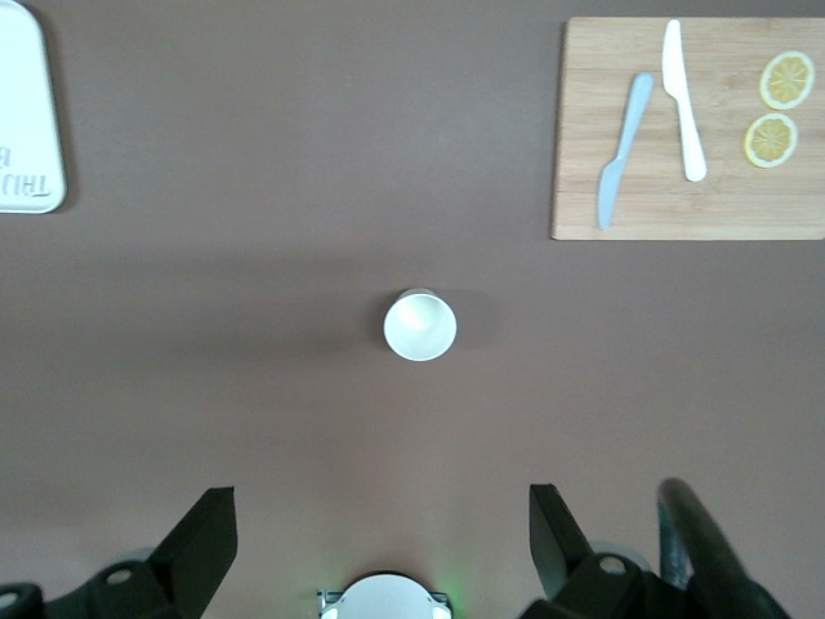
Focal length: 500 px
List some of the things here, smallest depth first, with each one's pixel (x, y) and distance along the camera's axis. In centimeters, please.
1. wooden cutting board: [725, 58], 54.8 cm
2. white plastic knife: [674, 75], 55.1 cm
3. light blue plastic knife: [642, 84], 55.2 cm
4. lemon slice: [788, 79], 55.5 cm
5. lemon slice: [771, 139], 57.1 cm
6. white cup: [419, 325], 60.1 cm

